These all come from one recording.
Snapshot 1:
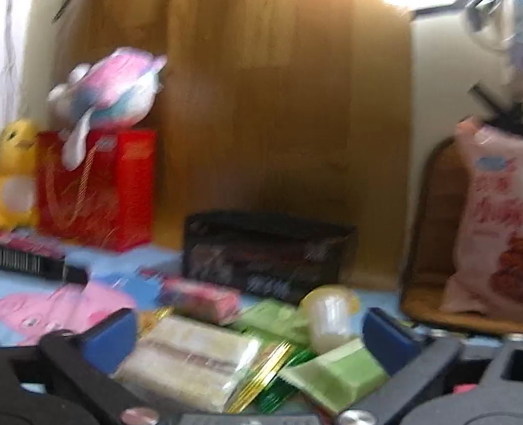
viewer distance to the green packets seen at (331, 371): 21.6 centimetres
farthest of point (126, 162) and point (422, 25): point (126, 162)
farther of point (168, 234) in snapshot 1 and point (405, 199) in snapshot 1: point (168, 234) in snapshot 1
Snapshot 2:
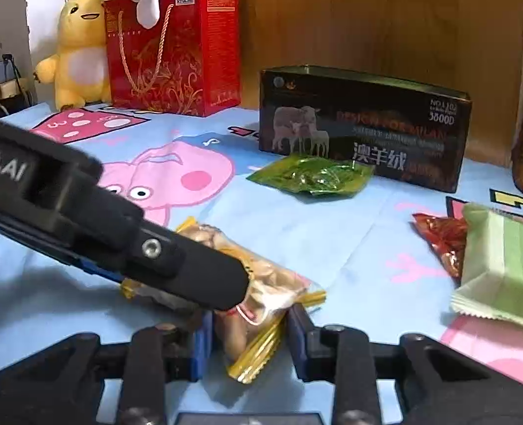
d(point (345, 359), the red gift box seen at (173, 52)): 50.2 centimetres
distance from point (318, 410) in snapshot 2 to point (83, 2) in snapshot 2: 65.6 centimetres
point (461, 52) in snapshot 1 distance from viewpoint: 43.0 centimetres
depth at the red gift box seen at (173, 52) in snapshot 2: 48.0 centimetres
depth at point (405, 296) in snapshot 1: 44.8 centimetres
